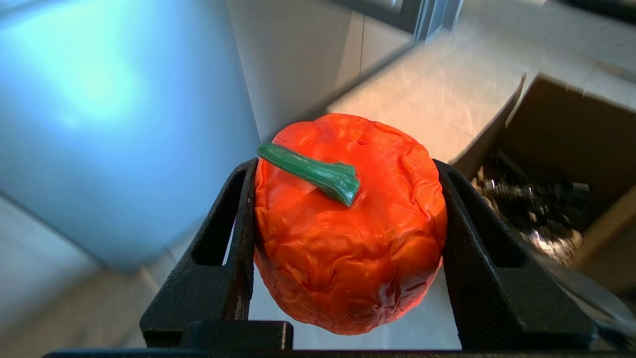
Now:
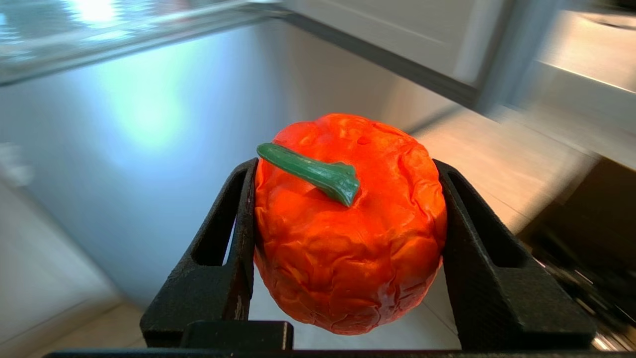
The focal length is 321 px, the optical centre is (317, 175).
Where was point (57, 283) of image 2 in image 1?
[36, 263]
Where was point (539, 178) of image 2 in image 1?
[495, 104]
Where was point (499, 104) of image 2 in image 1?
[431, 28]
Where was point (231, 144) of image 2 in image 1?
[188, 103]
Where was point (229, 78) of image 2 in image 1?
[173, 32]
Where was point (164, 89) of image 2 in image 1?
[104, 50]
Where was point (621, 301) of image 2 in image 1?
[562, 206]
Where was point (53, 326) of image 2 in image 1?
[42, 305]
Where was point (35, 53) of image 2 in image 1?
out of view
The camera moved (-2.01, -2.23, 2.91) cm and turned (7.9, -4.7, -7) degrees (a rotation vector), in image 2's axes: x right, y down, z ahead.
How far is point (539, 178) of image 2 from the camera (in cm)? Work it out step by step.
Same point in image 1: (495, 104)
Lens distortion: small
With the camera's turn undone = (495, 104) rotated by (-7.9, 4.7, 7) degrees = (533, 171)
Disparity in y = 171 - 178 = -7 px, too small to triangulate
Depth: about 138.0 cm
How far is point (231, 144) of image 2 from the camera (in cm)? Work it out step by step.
Same point in image 1: (188, 103)
Lens distortion: small
With the camera's turn undone = (188, 103) rotated by (-7.9, 4.7, 7) degrees = (227, 137)
Disparity in y = 137 - 144 = -7 px, too small to triangulate
Depth: about 83.9 cm
